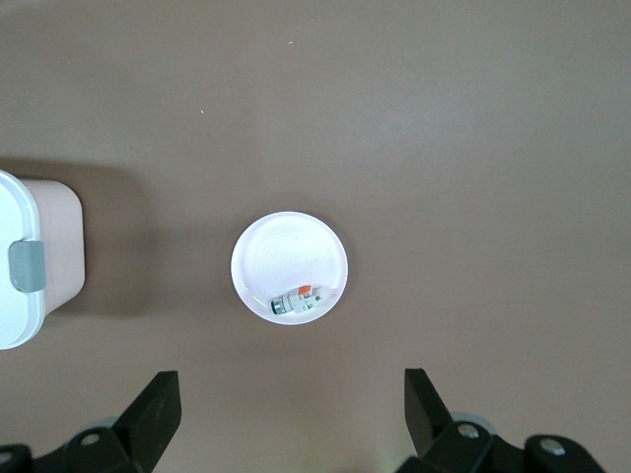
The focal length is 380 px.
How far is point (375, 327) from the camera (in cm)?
63.6
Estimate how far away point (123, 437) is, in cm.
11.2
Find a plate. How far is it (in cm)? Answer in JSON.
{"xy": [288, 251], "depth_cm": 61.2}
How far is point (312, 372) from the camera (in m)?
0.66
